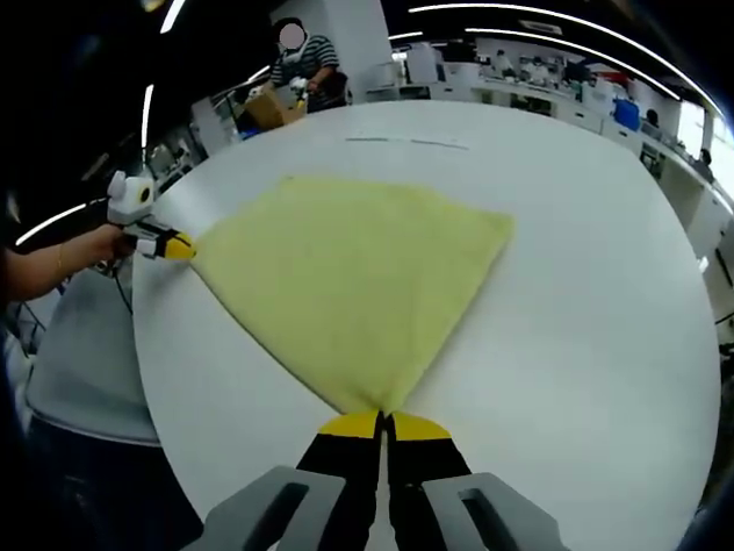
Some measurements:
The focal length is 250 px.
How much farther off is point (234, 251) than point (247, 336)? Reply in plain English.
My estimate is 97mm.
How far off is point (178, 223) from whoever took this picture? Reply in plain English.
It's 477mm away.
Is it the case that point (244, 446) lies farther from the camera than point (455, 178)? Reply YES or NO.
NO.
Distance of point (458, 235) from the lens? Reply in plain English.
About 180mm from the camera.
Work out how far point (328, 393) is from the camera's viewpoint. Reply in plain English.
It's 128mm away.
